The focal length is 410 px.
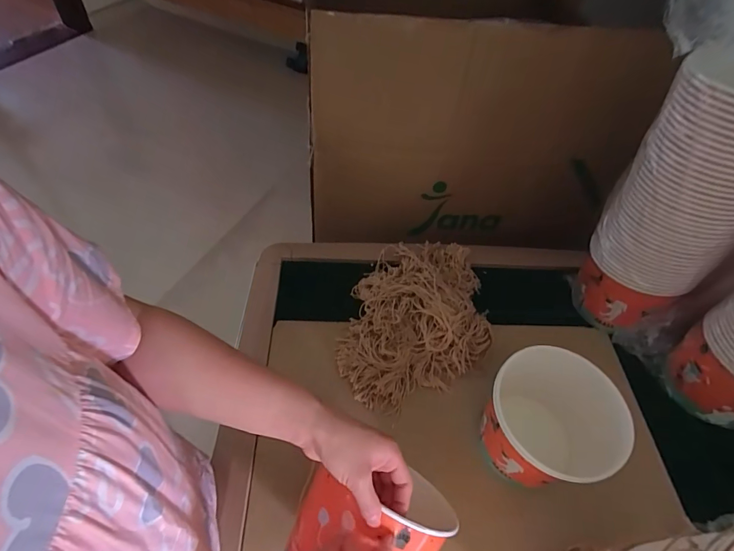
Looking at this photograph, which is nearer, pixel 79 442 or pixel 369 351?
pixel 79 442

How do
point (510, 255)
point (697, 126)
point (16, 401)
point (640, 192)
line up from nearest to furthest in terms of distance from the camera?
point (16, 401) < point (697, 126) < point (640, 192) < point (510, 255)

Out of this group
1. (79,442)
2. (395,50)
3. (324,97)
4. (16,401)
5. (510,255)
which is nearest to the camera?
(16,401)

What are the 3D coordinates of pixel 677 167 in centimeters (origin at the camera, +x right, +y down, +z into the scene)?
(37.7, -13.1, 49.8)

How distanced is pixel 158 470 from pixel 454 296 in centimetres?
48.5

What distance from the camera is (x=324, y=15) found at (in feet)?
2.00

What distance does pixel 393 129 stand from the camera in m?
0.76

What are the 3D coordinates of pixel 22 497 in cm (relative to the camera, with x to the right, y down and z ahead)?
(-17.5, 11.3, 20.9)

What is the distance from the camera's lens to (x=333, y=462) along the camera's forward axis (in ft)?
1.18

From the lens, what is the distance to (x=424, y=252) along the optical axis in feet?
2.64

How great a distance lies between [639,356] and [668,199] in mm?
318

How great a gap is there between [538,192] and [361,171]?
37.8cm

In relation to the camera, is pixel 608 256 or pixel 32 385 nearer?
pixel 32 385

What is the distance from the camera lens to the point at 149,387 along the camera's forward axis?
0.37 metres

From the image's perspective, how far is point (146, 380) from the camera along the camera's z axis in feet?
1.21

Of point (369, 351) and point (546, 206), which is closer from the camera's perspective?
point (369, 351)

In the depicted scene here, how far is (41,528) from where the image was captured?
21.5 centimetres

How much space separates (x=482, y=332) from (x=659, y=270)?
0.27 meters

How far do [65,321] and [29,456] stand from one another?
9.8 cm

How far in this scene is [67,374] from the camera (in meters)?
0.25

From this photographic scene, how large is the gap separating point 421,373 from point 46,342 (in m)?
0.50

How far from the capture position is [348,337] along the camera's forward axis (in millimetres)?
693

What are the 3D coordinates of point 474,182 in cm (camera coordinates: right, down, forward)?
(22.3, -19.3, 84.9)
